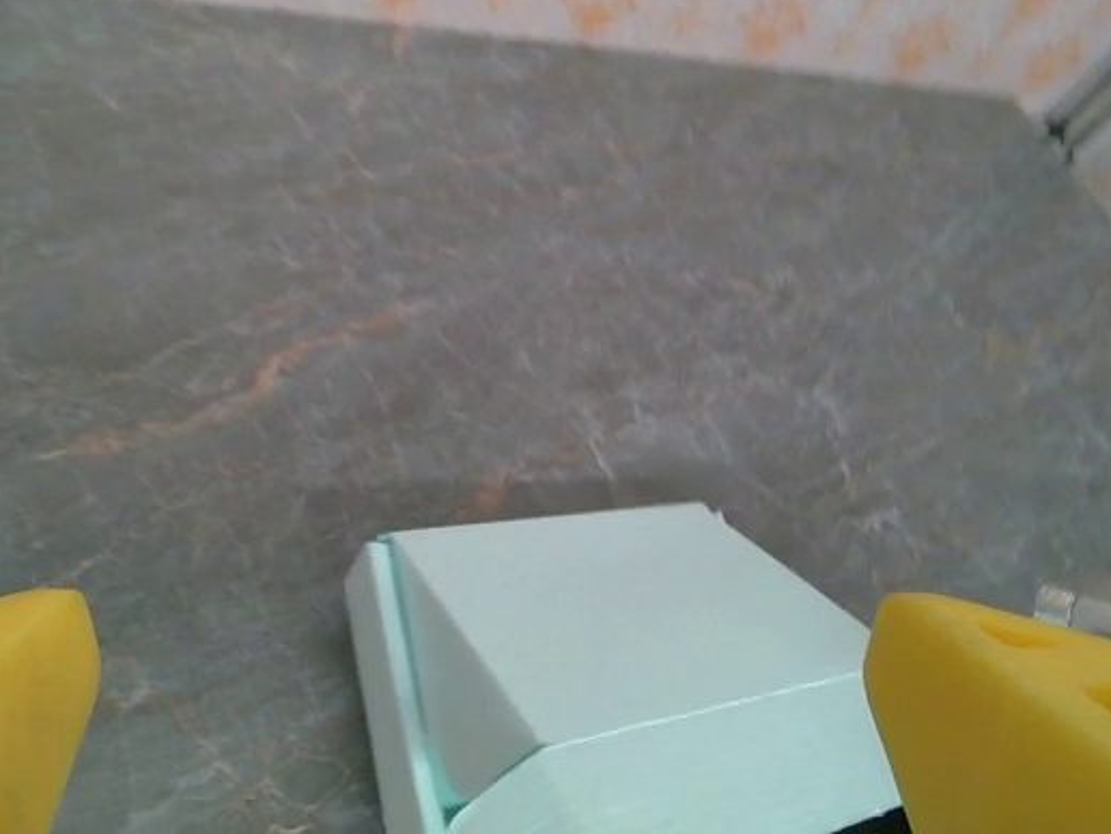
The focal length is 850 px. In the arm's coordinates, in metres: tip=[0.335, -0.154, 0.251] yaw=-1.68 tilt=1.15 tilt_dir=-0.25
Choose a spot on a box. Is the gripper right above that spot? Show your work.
Box: pixel (610, 664)
Going straight down, the gripper lands: below the picture
Offset right in the picture ≈ 0.078 m
Offset up in the picture ≈ 0.042 m
Picture right, in the arm's axes = (cos(yaw), sin(yaw)) = (cos(-1.68), sin(-1.68)) = (-0.109, -0.994)
Picture up, in the arm's axes = (-sin(yaw), cos(yaw)) = (0.994, -0.109)
Move = offset right * picture right + offset up * picture up = 0.078 * (-0.109, -0.994) + 0.042 * (0.994, -0.109) = (0.033, -0.082) m
Goal = tip + move = (0.335, -0.154) + (0.033, -0.082) = (0.368, -0.236) m
Distance to move = sqrt(0.033^2 + (-0.082)^2) = 0.088 m
Lined up (within 0.02 m)? 0.088 >= 0.02, so no
